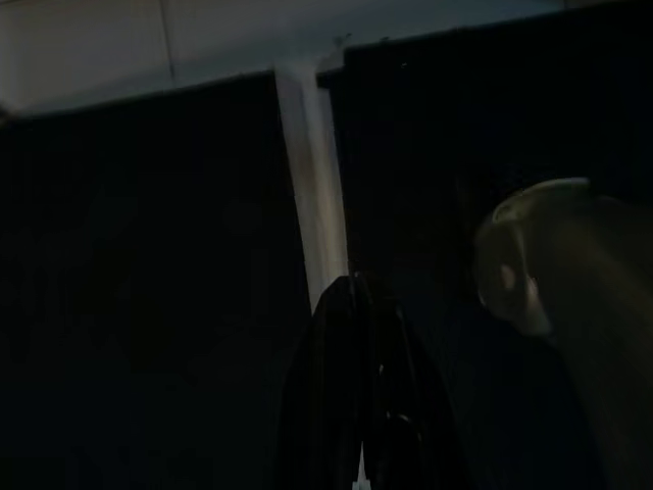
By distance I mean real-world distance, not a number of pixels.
Let me check the distance from the spot at pixel 257,250 to the spot at pixel 280,146. Reply in plain English.
Answer: The actual distance between the spot at pixel 257,250 and the spot at pixel 280,146 is close to 150 mm.
Can you tell how far the spot at pixel 388,153 is from the camera? Reply in plain English.
Answer: The z-distance from the camera to the spot at pixel 388,153 is 557 mm.
Checking: how far is the spot at pixel 293,93 from the spot at pixel 321,126? Reply in plain English.
Answer: The spot at pixel 321,126 lies at a distance from the spot at pixel 293,93 of about 61 mm.
What's the camera's distance to the spot at pixel 381,240? Reply in plain English.
Answer: The spot at pixel 381,240 sits 566 mm from the camera.
